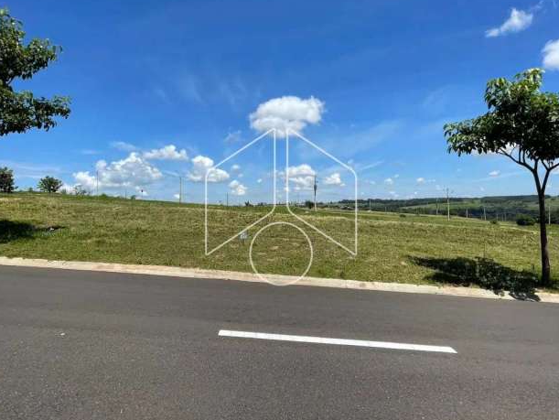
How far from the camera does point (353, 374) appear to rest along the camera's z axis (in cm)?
354

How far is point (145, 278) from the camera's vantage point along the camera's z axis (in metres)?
7.54

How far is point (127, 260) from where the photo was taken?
8.95m

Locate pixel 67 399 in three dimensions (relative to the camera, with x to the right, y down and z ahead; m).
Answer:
(-1.78, 1.59, 2.94)

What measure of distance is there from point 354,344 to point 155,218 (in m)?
13.0

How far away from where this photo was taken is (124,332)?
439cm

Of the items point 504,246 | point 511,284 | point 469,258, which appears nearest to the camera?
point 511,284

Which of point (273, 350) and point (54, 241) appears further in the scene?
point (54, 241)

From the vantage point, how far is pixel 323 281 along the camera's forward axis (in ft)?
25.9

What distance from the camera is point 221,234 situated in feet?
42.3

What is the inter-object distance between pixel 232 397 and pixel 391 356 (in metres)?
1.94

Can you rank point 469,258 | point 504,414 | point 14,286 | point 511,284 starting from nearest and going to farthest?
point 504,414
point 14,286
point 511,284
point 469,258

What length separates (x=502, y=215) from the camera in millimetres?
60162

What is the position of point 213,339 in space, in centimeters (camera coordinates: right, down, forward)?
(-80, 158, 427)

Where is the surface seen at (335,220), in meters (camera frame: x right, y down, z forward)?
(2.87, 0.57, 17.85)

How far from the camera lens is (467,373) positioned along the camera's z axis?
12.0 ft

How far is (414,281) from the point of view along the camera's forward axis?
8065 millimetres

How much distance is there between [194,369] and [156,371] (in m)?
0.36

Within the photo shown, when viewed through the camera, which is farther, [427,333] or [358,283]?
[358,283]

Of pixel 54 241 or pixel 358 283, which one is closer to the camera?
pixel 358 283

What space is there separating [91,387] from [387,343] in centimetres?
326

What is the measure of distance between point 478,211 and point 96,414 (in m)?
75.3

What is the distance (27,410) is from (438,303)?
6.24 m
